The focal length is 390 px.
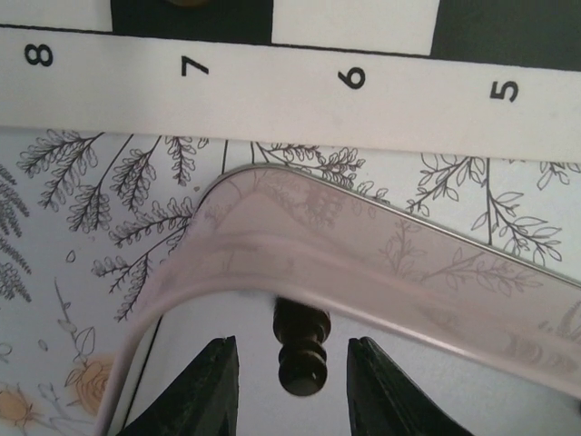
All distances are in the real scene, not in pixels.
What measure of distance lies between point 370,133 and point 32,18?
84mm

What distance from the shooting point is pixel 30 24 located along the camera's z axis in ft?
0.292

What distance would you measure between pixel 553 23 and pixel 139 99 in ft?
0.324

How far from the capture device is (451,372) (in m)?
0.128

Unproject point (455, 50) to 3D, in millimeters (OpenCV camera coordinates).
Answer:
(38, -39, 92)

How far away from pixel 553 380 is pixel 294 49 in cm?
8.1

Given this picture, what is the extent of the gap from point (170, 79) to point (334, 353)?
0.307 ft

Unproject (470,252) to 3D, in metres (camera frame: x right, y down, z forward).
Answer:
(0.050, 0.009, 0.109)

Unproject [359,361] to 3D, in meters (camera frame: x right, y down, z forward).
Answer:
(0.014, 0.029, 0.079)

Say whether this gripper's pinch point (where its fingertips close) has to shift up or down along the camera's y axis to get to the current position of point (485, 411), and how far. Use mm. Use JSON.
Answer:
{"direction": "down", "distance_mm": 32}

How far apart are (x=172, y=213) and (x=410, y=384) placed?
0.241 feet

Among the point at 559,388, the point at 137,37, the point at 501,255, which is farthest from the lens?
the point at 501,255

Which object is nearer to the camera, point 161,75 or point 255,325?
point 161,75

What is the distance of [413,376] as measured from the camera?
0.129m

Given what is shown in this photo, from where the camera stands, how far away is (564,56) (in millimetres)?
93

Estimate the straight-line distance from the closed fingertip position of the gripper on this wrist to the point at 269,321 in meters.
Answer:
0.026

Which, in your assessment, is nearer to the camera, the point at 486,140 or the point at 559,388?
the point at 559,388

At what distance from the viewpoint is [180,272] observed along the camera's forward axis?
2.22 inches

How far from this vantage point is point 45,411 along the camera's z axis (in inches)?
5.34

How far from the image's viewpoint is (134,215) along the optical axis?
0.108 meters

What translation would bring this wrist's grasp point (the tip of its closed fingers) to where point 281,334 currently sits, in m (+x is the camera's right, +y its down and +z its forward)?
(-0.002, -0.005, 0.004)

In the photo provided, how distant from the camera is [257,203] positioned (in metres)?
0.085

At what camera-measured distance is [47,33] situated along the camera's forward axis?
9.0 cm

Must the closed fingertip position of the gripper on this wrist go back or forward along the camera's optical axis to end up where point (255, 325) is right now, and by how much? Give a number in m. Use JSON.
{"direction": "forward", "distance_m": 0.026}

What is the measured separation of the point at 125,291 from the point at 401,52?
0.100 metres

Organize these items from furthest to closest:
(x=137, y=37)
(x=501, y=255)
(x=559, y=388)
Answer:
(x=501, y=255), (x=137, y=37), (x=559, y=388)
